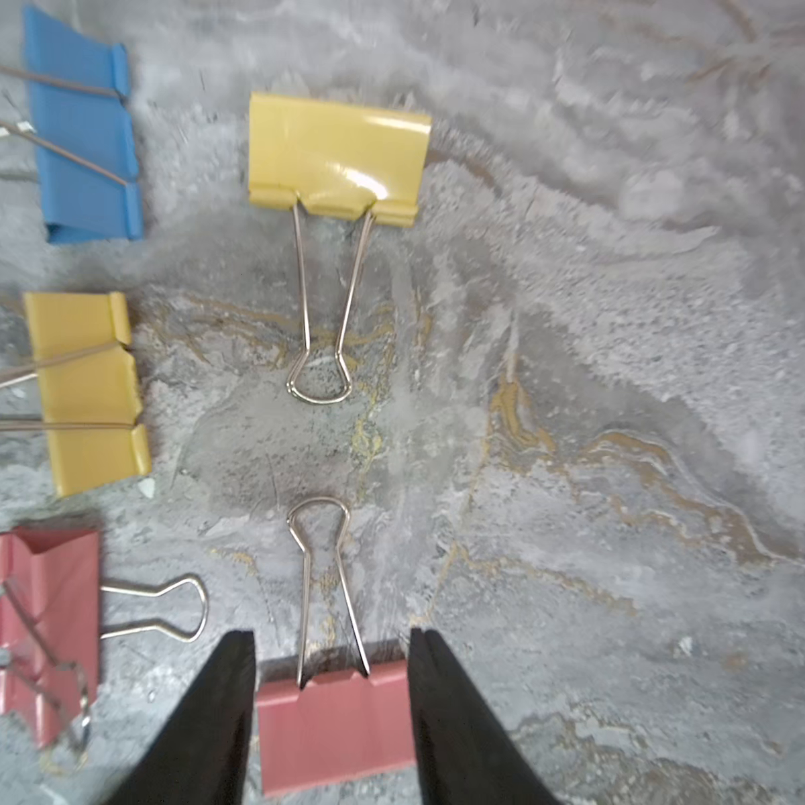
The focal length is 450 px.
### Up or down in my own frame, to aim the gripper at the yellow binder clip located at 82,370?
The gripper should go up.

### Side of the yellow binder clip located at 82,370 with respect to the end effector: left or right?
Left, that's it.

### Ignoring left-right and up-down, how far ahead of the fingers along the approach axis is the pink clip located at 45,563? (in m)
Close to 0.028 metres.

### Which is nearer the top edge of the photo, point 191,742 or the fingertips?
The fingertips are closer to the top edge than point 191,742.

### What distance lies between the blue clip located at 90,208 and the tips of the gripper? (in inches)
Roughly 4.9 inches.

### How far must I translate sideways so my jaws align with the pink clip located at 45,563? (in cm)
Roughly 8.0 centimetres left.

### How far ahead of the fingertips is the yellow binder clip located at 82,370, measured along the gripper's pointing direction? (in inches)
Around 2.0 inches to go.

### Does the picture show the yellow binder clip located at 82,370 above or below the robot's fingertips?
The yellow binder clip located at 82,370 appears above the robot's fingertips in the picture.

